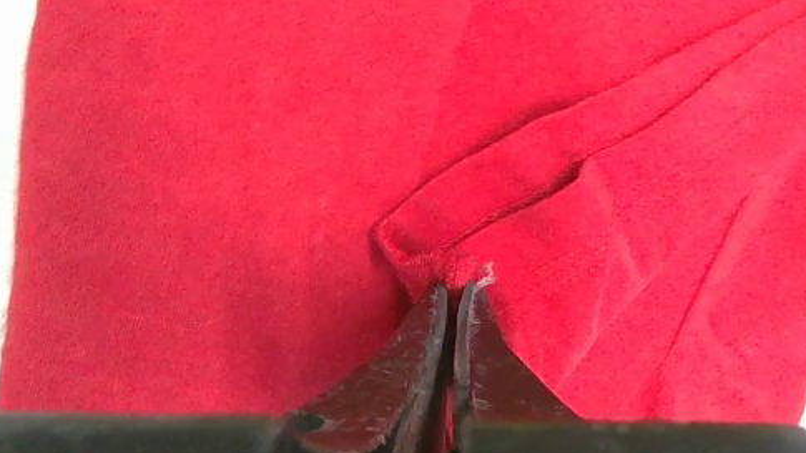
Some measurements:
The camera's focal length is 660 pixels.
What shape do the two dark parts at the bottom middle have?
Tapered, narrowing towards the tips

What's the distance to the point located at column 268, row 25 from the camera position in inches? Roughly is fine. Spell it out.
six inches

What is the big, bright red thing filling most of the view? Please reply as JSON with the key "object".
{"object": "cloth"}

The point located at column 268, row 25, relative to the gripper: left side or right side?
left

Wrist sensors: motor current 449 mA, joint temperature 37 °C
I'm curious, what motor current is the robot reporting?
The motor current is 449 mA.

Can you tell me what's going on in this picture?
A gripper's two dark fingers are at a bunched-up fold of a red cloth that lies on a white surface.

